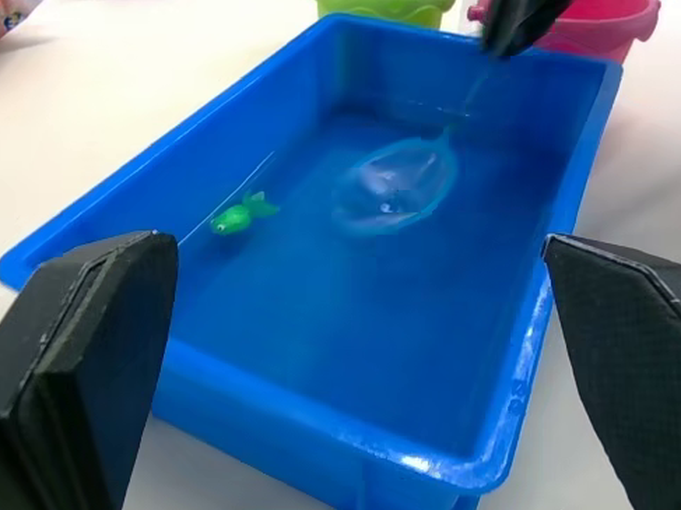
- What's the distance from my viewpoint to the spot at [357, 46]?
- 14.0 inches.
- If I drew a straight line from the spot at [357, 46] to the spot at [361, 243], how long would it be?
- 5.9 inches.
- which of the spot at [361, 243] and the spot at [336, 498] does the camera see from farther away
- The spot at [361, 243].
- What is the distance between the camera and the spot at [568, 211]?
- 7.4 inches.
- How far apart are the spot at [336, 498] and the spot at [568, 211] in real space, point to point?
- 5.0 inches.
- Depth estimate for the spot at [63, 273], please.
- 2.7 inches.
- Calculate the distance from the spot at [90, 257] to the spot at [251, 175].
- 9.9 inches.
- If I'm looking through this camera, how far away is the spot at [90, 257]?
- 2.8 inches.
